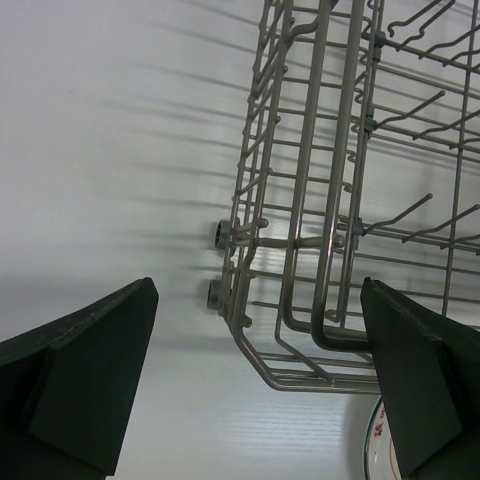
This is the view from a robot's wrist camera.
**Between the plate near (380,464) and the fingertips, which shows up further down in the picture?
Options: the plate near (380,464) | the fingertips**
the plate near (380,464)

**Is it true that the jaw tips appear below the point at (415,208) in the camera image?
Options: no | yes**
yes

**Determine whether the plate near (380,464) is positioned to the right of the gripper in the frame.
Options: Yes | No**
Yes

